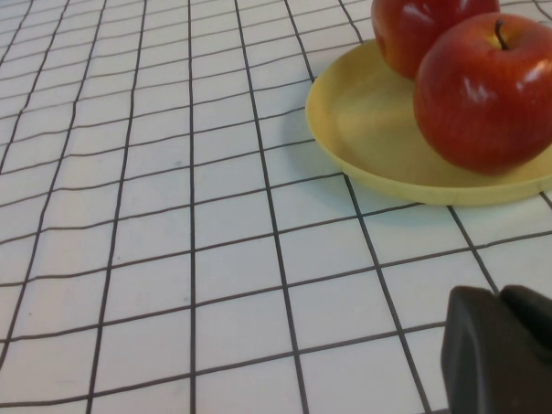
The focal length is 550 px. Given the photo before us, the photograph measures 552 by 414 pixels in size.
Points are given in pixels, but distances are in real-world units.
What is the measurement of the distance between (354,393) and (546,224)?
13.2cm

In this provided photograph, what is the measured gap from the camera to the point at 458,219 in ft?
0.95

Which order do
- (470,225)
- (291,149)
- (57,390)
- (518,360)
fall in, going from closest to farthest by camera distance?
(518,360)
(57,390)
(470,225)
(291,149)

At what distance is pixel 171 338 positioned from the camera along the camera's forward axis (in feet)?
0.89

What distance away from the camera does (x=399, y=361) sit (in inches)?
9.34

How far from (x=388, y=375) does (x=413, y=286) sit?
0.05 metres

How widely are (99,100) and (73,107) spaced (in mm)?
22

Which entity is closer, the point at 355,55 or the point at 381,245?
the point at 381,245

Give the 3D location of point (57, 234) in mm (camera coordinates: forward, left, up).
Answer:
(344, 135, -17)

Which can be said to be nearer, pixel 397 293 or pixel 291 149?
pixel 397 293

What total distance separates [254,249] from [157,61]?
26.3 centimetres

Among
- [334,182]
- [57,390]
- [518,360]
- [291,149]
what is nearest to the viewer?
[518,360]

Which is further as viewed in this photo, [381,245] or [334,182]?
[334,182]

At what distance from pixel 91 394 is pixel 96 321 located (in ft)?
0.14

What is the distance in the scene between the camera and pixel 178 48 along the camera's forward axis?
1.659ft

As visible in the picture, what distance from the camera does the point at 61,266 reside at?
0.32 meters

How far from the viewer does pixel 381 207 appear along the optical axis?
0.31 metres

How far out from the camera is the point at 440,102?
0.28 metres

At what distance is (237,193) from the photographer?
1.121 feet

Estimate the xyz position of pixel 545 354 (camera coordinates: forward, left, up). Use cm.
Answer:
(8.6, -4.2, -2.3)

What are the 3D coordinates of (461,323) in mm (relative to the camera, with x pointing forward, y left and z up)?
(96, -32, -20)

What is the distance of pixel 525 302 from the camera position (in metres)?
0.10

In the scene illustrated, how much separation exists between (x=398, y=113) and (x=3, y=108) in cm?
33.7
